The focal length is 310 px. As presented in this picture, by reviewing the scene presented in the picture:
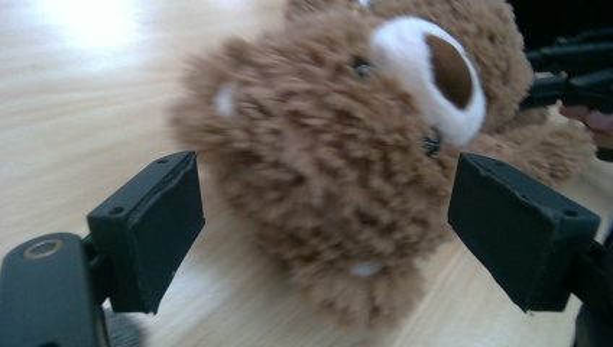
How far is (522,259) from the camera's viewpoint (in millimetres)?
73

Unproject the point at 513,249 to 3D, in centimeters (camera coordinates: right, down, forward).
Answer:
(5.0, 1.8, 7.6)

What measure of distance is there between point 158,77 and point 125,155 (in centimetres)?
7.5

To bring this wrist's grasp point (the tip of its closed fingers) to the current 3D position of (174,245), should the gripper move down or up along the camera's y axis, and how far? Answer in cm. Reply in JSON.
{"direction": "down", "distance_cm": 2.4}

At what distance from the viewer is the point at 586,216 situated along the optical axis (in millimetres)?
65

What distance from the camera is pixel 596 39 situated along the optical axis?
268 mm

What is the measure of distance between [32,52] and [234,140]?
0.617 feet

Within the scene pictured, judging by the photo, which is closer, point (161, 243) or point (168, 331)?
point (161, 243)

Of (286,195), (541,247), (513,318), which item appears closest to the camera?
(541,247)

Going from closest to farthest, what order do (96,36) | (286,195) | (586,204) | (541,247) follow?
(541,247)
(286,195)
(96,36)
(586,204)

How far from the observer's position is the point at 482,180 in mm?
87

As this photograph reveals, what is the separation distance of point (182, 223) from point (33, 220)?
0.399 ft

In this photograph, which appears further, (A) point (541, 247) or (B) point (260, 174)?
(B) point (260, 174)

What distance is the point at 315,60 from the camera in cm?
13.2

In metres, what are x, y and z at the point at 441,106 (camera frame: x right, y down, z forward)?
(0.061, -0.030, 0.141)

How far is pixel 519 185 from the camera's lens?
78 mm

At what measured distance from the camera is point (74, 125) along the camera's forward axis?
19.1 cm

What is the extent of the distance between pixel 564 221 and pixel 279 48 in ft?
0.38

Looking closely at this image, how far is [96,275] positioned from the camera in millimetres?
64

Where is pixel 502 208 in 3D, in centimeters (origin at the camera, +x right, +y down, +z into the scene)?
(5.0, 0.9, 7.9)

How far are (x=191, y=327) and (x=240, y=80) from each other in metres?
0.12

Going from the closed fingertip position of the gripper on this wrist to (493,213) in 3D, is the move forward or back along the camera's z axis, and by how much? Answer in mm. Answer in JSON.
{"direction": "back", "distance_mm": 25}

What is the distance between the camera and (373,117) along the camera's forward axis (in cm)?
12.6

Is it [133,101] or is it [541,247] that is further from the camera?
[133,101]

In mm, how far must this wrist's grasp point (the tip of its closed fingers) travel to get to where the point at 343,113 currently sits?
28

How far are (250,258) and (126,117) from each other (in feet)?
0.41

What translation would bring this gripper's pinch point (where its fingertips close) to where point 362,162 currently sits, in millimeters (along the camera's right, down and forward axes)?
(18, 0, 21)
